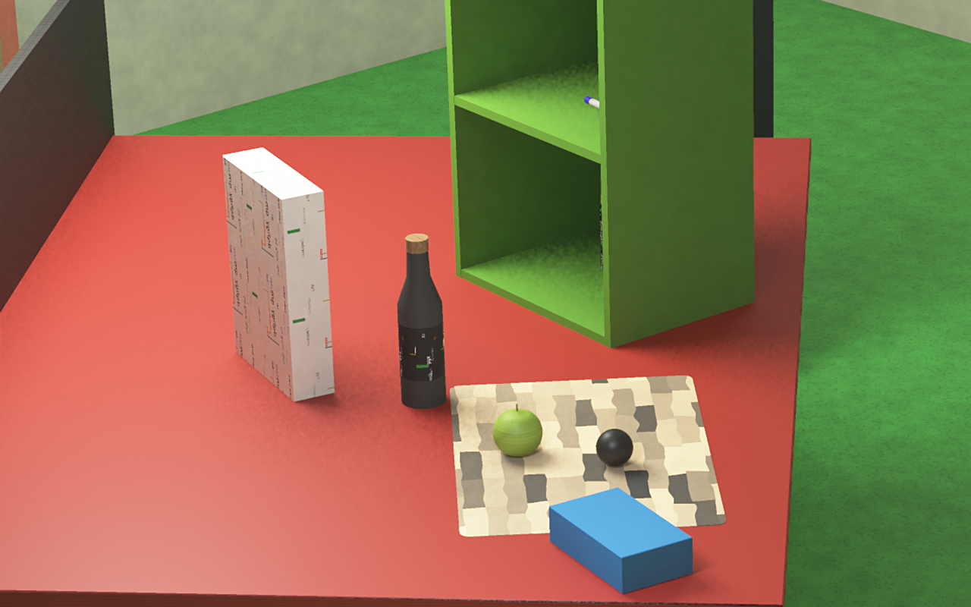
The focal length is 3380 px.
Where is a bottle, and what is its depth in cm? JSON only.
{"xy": [420, 331], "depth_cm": 442.9}
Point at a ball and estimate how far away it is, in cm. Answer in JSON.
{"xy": [614, 447], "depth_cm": 425.3}
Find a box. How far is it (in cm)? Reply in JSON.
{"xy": [620, 540], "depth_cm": 397.4}
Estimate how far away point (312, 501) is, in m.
4.216
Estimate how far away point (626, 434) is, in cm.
427.0
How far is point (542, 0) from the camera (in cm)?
484.8
